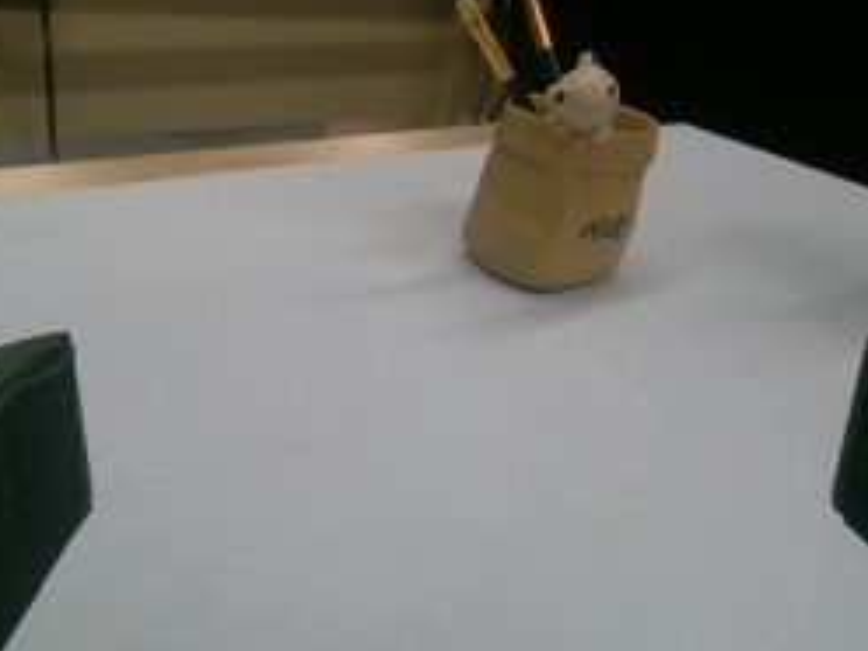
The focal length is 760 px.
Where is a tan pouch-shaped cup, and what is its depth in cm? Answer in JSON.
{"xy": [554, 208], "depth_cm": 34.2}
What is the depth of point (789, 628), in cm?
20.5
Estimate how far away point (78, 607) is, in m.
0.18
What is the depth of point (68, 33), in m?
1.44
